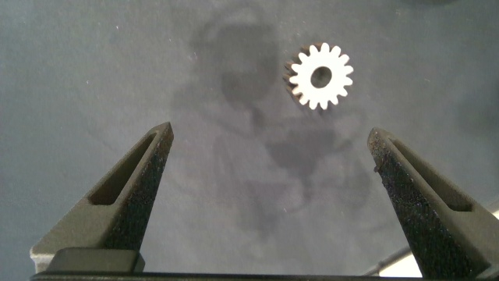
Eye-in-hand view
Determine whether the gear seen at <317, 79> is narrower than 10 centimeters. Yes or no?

yes

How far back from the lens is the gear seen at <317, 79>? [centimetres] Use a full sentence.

The gear seen at <317, 79> sits 17.5 centimeters from the camera.

